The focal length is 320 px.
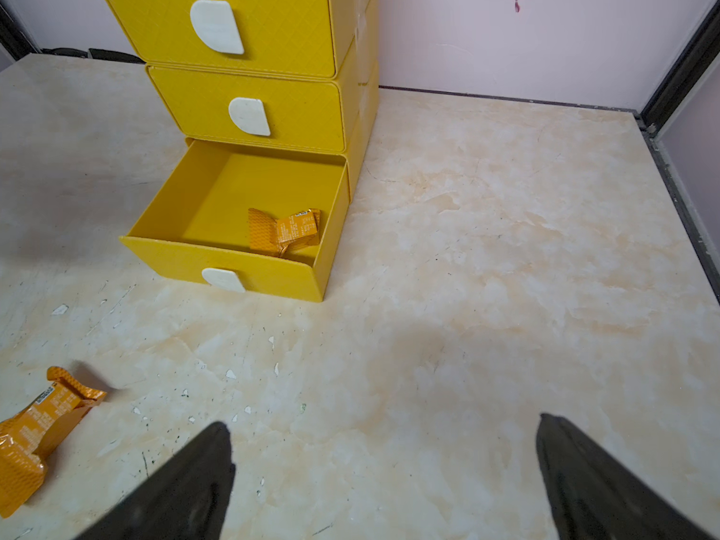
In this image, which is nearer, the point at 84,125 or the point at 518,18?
the point at 518,18

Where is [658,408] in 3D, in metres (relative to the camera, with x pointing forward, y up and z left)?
(0.268, -0.115, -0.266)

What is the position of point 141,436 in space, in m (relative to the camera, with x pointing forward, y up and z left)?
(0.287, -0.128, 0.178)

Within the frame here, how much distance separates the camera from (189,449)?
8.6 cm

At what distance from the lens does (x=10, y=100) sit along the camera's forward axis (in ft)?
1.87

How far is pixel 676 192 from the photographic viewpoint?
442mm

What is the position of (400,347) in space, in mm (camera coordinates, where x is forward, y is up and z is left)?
(311, -69, -40)

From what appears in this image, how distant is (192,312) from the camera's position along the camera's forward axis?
34.5cm

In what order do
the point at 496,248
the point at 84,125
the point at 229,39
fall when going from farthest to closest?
1. the point at 84,125
2. the point at 496,248
3. the point at 229,39

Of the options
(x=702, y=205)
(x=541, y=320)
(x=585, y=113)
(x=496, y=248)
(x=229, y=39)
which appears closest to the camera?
(x=229, y=39)

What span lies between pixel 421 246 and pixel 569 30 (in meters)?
0.42

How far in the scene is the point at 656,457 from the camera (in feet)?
0.82

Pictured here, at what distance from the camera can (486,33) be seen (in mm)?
485

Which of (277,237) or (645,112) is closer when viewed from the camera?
(277,237)

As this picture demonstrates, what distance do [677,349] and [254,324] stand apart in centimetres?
41.8

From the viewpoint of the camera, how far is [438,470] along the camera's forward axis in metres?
0.26

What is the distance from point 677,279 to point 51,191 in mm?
772

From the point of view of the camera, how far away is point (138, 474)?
274 mm

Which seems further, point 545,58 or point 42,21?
point 42,21

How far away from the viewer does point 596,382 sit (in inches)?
11.12

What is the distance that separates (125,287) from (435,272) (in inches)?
13.10

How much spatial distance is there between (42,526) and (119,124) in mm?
483

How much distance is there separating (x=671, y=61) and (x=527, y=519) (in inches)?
25.34
